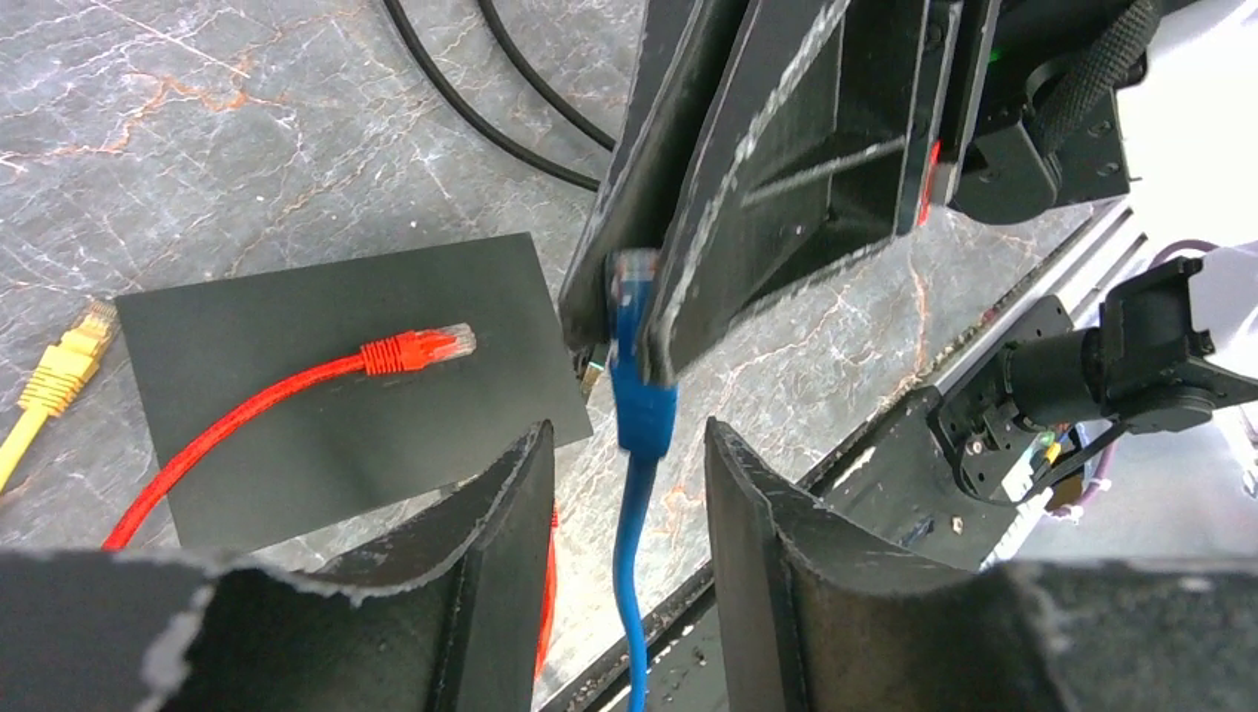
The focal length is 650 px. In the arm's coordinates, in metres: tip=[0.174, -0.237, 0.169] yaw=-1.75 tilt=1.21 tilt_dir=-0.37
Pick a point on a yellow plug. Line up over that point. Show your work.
Yellow plug: pixel (71, 356)
Spot straight below the gripper: (630, 437)
Gap right in the image: about -0.147 m
Gap up in the image: about 0.038 m
Image right, in the arm's axes = (cos(yaw), sin(yaw)) = (cos(-1.75), sin(-1.75)) = (-0.178, -0.984)
Image up, in the arm's axes = (-sin(yaw), cos(yaw)) = (0.984, -0.178)
Move = gap right * image right + gap up * image up = -0.147 * (-0.178, -0.984) + 0.038 * (0.984, -0.178) = (0.064, 0.138) m
Target = tip + move = (0.174, -0.237) + (0.064, 0.138) = (0.238, -0.099) m
Distance to move = sqrt(0.064^2 + 0.138^2) = 0.152 m
Lined up before moving (within 0.02 m)? 0.152 >= 0.02, so no
